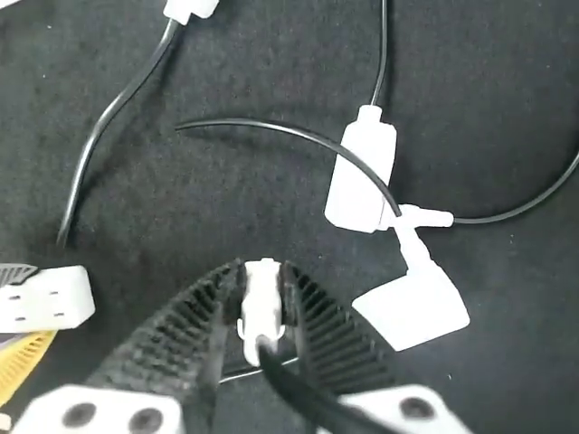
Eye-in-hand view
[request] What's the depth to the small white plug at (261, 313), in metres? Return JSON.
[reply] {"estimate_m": 0.119}
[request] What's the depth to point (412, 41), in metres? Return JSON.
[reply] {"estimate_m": 0.194}
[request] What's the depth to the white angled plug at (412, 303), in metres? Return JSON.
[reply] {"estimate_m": 0.196}
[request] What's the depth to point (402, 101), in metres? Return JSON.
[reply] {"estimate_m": 0.199}
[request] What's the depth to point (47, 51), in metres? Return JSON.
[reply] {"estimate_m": 0.214}
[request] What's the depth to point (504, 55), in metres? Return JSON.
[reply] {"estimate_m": 0.191}
